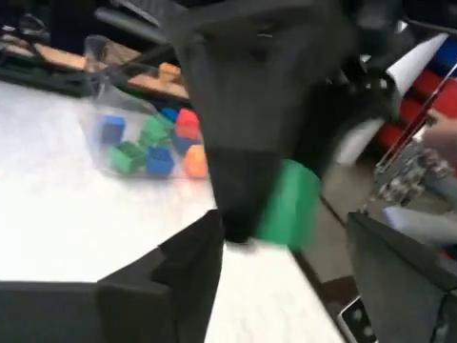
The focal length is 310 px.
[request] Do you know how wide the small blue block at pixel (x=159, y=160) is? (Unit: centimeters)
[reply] ~3.2 cm
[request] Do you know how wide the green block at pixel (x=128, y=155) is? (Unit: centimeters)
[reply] ~3.9 cm
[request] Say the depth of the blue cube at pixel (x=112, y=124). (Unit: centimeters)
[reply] ~33.1 cm
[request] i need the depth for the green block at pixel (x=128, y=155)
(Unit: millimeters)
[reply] ~351 mm
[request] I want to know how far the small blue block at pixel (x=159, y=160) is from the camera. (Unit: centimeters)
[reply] ~37.3 cm
